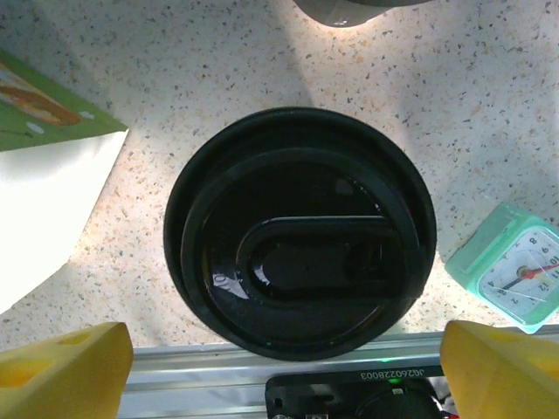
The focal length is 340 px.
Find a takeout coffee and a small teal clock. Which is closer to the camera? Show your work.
Takeout coffee: at (299, 230), depth ~ 9.4 cm
Small teal clock: at (515, 271), depth ~ 20.8 cm
Comparison: 9.4 < 20.8
Closer to the camera: takeout coffee
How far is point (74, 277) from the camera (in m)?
0.242
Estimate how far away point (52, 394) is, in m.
0.064
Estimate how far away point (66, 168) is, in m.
0.164
